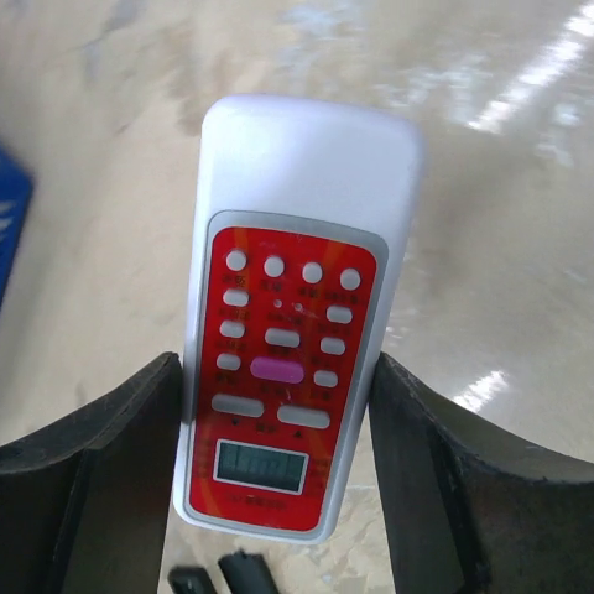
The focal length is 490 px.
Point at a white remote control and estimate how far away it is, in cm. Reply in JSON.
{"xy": [308, 186], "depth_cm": 11.2}
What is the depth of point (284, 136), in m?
0.109
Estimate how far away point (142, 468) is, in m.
0.099
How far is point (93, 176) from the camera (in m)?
0.312
